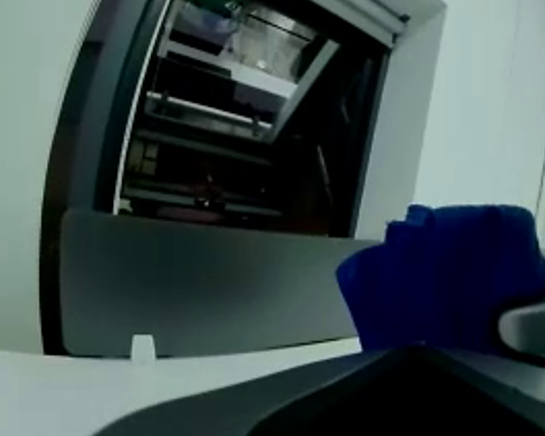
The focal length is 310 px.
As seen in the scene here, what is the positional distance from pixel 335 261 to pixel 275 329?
0.191m

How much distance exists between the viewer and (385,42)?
3.149 feet

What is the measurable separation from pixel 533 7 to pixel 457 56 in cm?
89.1

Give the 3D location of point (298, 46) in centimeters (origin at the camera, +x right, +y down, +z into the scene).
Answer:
(5.4, -60.0, 104.6)

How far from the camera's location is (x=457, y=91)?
85.4 cm

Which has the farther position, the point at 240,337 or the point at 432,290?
the point at 240,337

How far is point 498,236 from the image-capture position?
4.41 inches

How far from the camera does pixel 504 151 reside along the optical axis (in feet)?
3.381

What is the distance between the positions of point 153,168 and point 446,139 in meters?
0.884

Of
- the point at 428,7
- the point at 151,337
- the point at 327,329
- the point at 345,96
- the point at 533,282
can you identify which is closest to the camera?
the point at 533,282

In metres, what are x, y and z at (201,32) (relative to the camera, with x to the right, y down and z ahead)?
(-0.238, -0.516, 0.874)

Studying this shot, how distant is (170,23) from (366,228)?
853mm

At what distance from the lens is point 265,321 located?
0.649m

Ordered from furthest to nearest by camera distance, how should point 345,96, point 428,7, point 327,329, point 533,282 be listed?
point 345,96
point 428,7
point 327,329
point 533,282

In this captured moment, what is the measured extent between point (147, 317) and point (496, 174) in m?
1.237

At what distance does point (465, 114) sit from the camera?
88.7 centimetres

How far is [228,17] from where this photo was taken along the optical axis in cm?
88.4

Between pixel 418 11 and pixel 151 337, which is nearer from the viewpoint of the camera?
pixel 151 337

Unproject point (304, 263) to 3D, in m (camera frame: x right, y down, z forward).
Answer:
(0.062, 0.094, 0.658)

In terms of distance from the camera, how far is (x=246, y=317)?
0.635 m

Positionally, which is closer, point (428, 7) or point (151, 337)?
point (151, 337)

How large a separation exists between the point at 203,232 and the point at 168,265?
0.081 m

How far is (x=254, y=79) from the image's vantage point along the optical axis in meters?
1.041
